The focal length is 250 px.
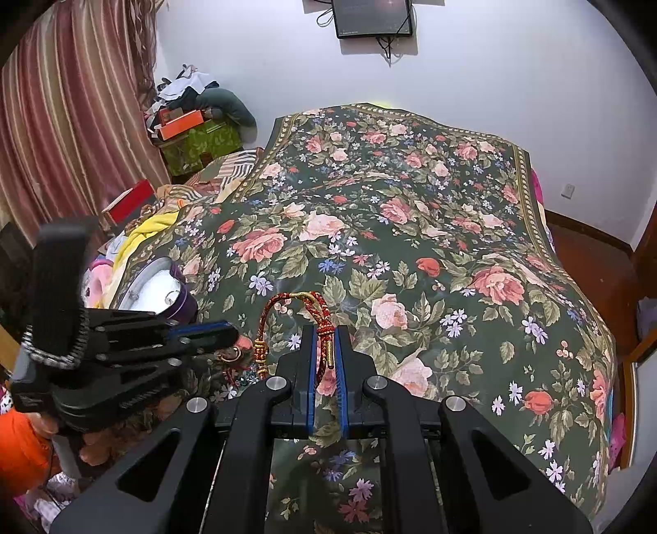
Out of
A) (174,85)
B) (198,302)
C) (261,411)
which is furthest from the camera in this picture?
(174,85)

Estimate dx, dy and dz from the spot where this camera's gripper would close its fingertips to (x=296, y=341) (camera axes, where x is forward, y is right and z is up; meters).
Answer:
(0.088, -0.022, -0.025)

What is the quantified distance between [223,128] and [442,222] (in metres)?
1.656

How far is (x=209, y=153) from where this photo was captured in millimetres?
1167

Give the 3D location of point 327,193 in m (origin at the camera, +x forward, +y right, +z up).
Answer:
(0.406, 0.013, 0.130)

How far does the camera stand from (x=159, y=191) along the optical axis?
926mm

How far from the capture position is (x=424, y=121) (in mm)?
610

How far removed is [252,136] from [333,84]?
2.430ft

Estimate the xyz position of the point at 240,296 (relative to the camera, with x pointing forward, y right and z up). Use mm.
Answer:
(248, -80, -25)

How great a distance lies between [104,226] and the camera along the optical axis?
1.260 meters

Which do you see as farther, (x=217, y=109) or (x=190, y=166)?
(x=190, y=166)

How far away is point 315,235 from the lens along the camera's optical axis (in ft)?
0.930

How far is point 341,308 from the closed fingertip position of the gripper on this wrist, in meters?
0.088

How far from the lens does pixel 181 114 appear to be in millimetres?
1205

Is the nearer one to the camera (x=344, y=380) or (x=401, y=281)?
(x=344, y=380)

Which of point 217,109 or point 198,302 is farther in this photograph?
point 217,109

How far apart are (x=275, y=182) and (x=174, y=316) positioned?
412 mm

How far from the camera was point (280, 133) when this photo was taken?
647mm

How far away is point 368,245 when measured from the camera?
26.7 centimetres

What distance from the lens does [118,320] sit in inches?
5.68

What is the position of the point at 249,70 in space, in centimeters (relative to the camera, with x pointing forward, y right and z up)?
(123.9, -46.6, 133.2)

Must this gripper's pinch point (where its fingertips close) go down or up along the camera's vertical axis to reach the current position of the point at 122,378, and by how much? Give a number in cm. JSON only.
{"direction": "down", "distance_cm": 2.1}

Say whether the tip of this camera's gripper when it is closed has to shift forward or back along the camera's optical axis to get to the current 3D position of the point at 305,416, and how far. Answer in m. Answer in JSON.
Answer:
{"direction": "back", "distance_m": 0.062}

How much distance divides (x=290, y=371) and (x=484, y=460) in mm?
73

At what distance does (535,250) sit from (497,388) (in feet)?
1.260

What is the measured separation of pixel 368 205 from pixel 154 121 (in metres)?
1.863

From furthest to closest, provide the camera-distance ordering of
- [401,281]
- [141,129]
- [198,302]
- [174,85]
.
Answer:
[141,129] > [174,85] > [198,302] > [401,281]
